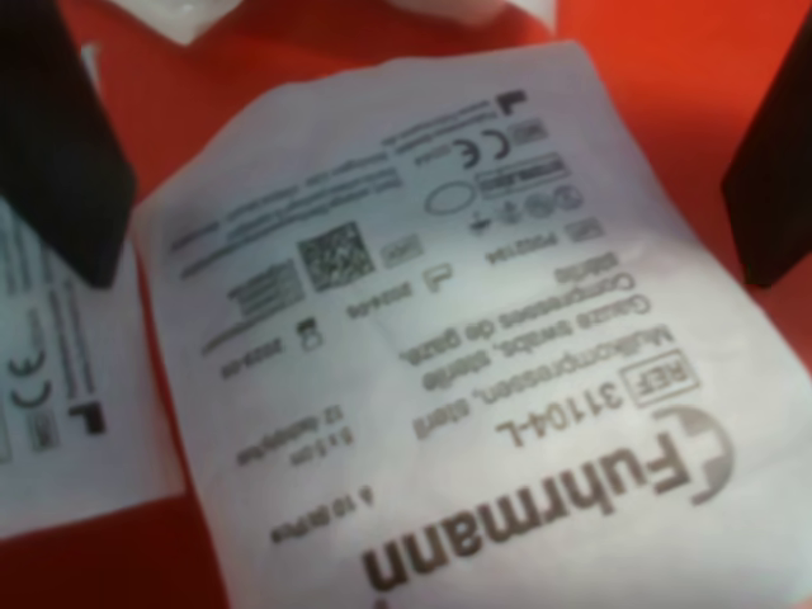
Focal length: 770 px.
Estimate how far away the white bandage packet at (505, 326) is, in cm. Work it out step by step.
Physical size ≈ 7.6 cm
Endpoints: (157, 326), (770, 326)
Size in pixels = 770 - 157 = 613 px
Depth = focal length × physical size / size in pixels = 770 × 7.6 / 613 = 9.5 cm
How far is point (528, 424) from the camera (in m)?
0.09
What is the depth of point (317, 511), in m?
0.09
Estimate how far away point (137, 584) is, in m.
0.11
